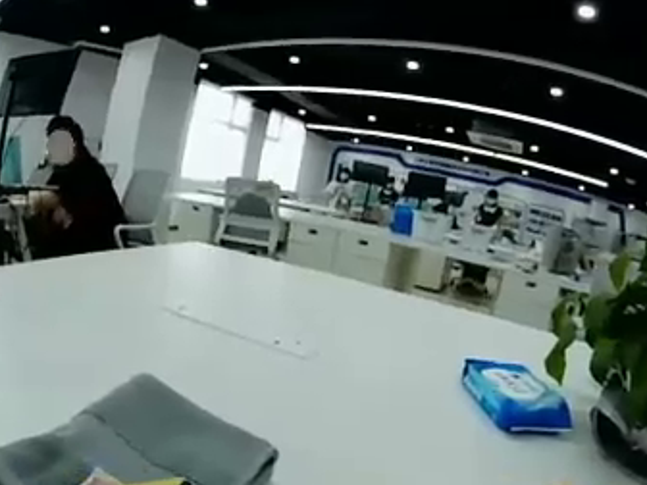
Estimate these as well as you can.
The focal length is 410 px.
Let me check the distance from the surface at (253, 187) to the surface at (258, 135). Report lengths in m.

3.134 m

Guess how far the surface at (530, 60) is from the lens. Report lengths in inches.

127.9 in

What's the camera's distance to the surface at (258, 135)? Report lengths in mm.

5813 mm

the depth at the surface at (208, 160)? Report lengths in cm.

550.2 cm

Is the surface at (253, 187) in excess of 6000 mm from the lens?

no

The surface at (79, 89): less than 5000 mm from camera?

yes

